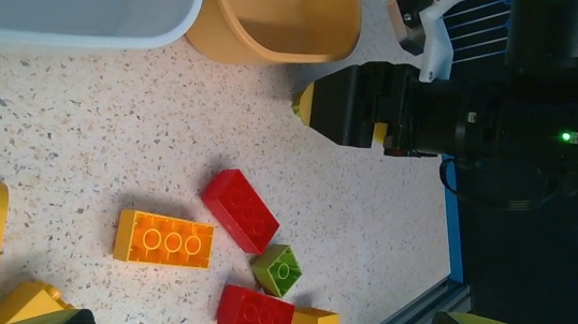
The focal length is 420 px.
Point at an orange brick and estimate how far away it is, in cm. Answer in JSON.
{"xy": [163, 238], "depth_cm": 27.0}
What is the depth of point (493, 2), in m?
0.618
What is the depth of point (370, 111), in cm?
30.7
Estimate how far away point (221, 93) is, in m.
0.335
